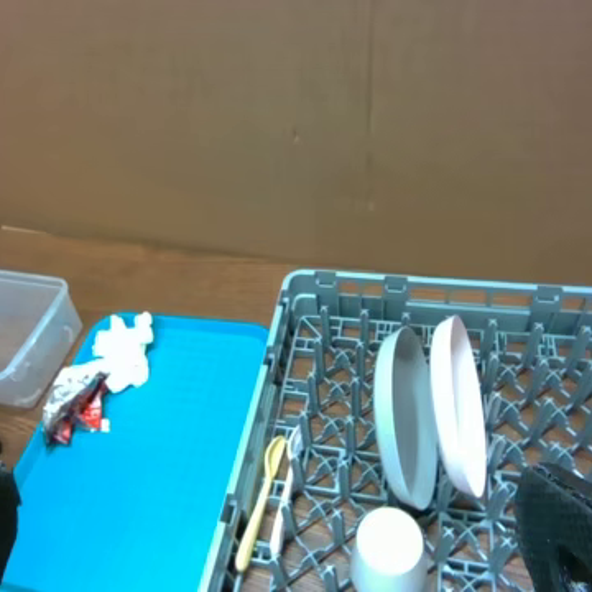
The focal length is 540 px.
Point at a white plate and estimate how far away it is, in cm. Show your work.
Pixel: (413, 434)
Edge pixels: (394, 333), (414, 507)
Span in the image = √((414 - 394)² + (507 - 333)²) = 175 px
Real span ≈ 16.8 cm
Depth = focal length · real span / span in the image = 540 · 16.8 / 175 = 51.8 cm
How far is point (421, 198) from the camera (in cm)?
74.1
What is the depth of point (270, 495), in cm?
60.5
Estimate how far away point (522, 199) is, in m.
0.693
